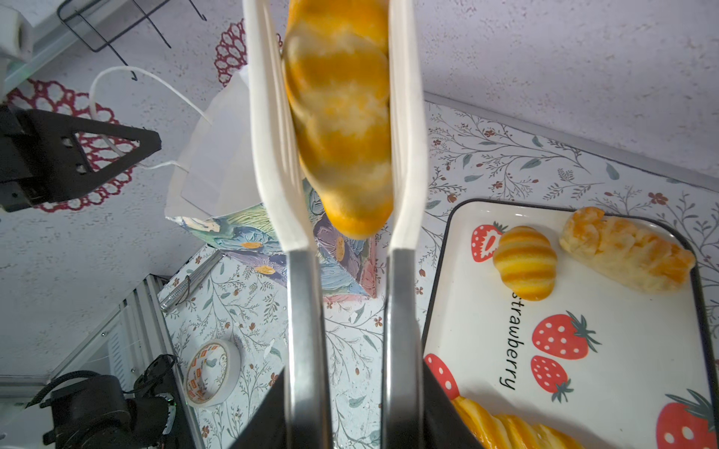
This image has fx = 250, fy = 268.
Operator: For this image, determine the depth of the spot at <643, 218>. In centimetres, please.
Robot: Approximately 32.2 centimetres.
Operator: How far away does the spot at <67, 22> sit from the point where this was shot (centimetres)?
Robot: Approximately 34.1 centimetres.
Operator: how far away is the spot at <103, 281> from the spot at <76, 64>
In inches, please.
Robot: Approximately 16.0 inches.
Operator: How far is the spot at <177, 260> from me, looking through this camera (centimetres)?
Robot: Approximately 63.3 centimetres.
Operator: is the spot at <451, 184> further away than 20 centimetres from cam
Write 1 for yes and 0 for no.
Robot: 1
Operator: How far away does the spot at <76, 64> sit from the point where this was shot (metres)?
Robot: Approximately 0.381 metres.
